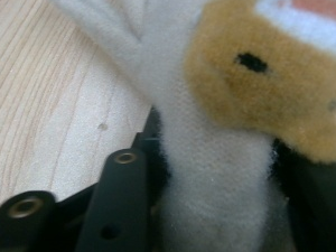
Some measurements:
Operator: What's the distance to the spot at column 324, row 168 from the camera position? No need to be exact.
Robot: I'd say 6 cm.
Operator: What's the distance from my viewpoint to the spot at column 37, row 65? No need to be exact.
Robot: About 13 cm from the camera.
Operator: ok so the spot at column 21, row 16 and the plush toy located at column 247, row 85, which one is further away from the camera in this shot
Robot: The spot at column 21, row 16 is more distant.
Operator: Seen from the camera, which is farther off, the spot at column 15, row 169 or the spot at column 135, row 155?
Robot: The more distant is the spot at column 15, row 169.
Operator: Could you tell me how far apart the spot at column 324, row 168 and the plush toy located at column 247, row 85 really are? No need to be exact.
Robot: It's about 3 cm.
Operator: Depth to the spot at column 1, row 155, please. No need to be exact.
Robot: It's 12 cm away.
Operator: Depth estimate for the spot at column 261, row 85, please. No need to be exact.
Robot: 6 cm.
